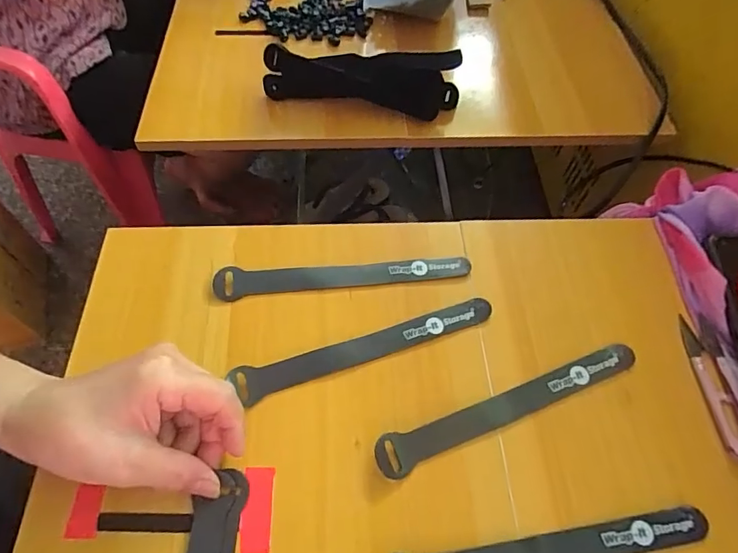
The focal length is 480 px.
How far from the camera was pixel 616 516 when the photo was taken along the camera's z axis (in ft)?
0.971

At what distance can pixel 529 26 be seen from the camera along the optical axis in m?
0.744

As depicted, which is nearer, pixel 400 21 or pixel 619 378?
pixel 619 378

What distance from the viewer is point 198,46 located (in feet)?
2.080

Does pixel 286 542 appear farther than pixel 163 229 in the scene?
No

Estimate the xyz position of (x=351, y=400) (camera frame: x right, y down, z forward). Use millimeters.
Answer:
(-12, 84, 324)

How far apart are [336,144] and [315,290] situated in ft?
0.751

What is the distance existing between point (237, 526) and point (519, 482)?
0.175m

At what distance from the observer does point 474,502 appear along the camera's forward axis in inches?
11.61

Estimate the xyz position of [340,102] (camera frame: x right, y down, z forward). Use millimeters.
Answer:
(-34, -199, 547)

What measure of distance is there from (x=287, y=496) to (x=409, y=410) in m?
0.094

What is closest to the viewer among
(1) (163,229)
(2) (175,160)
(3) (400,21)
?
(1) (163,229)

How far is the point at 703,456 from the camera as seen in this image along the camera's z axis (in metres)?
0.318

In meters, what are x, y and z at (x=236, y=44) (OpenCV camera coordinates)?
(-0.177, -0.307, 0.622)

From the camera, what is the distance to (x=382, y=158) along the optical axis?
1.189 metres

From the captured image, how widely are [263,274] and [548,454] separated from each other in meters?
0.236

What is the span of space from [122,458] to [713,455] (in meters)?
0.356

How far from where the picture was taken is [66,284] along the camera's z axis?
1031mm

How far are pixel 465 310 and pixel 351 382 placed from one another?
102mm

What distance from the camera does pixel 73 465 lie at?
0.237 m

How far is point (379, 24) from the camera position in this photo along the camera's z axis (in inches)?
25.80

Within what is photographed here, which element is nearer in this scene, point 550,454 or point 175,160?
point 550,454

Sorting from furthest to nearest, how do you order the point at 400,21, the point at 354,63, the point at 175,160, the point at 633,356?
the point at 175,160
the point at 400,21
the point at 354,63
the point at 633,356
